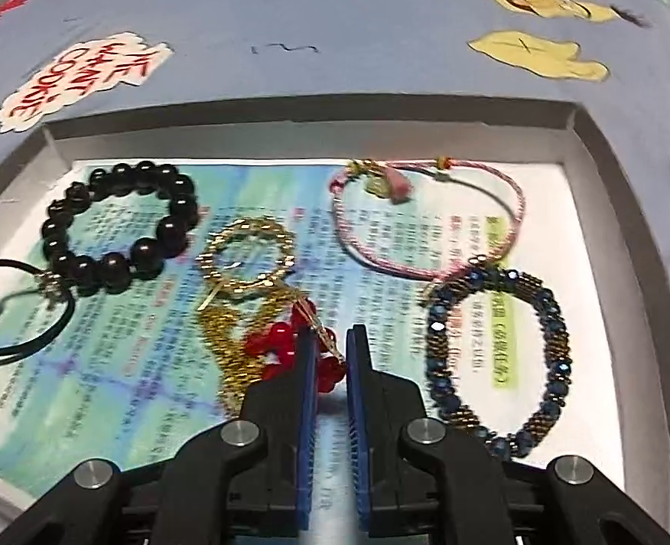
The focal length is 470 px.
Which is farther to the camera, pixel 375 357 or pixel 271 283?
pixel 271 283

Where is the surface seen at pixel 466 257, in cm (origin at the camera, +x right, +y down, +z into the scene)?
(5.0, -0.5, 17.4)

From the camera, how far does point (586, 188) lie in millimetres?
173

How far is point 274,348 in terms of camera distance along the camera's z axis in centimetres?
15.2

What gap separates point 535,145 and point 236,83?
19.3 centimetres

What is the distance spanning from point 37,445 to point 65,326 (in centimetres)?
5.3

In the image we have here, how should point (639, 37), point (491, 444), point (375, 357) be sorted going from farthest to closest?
point (639, 37)
point (375, 357)
point (491, 444)

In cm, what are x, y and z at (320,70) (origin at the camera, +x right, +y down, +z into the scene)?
(-0.9, -13.1, 28.5)

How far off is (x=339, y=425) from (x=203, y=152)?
15.6 centimetres

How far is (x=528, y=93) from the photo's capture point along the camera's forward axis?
248mm

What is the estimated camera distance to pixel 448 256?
0.176 meters

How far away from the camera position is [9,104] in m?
0.315

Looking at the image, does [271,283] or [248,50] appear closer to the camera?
[271,283]

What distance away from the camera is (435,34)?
0.312 meters

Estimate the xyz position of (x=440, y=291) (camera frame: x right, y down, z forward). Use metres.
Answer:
(0.038, 0.007, 0.166)

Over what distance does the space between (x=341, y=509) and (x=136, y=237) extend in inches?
5.83

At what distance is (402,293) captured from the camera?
0.168 m

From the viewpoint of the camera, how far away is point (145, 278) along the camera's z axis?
0.186 m

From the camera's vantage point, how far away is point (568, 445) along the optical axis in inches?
4.79

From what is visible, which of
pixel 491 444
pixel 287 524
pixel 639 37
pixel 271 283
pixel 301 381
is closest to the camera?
pixel 287 524

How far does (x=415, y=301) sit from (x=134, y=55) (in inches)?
12.89

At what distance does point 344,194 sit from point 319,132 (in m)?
0.034

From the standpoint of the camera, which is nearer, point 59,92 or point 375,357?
point 375,357
